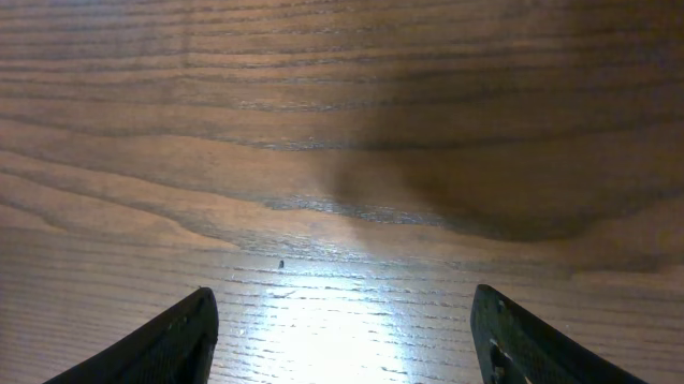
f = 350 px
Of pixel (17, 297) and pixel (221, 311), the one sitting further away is pixel (17, 297).
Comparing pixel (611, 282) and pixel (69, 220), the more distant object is pixel (69, 220).
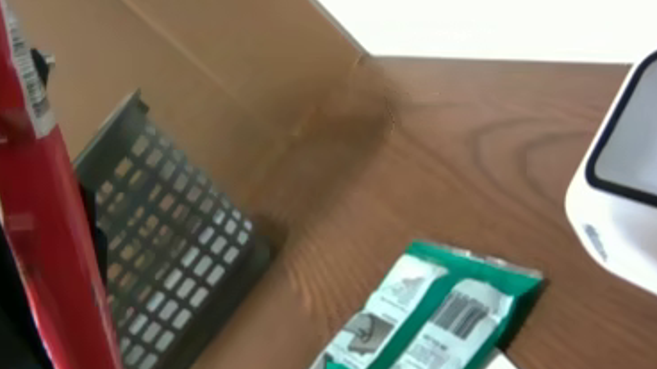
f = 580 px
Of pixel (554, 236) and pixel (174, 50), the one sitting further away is pixel (174, 50).
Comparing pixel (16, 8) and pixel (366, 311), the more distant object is pixel (16, 8).
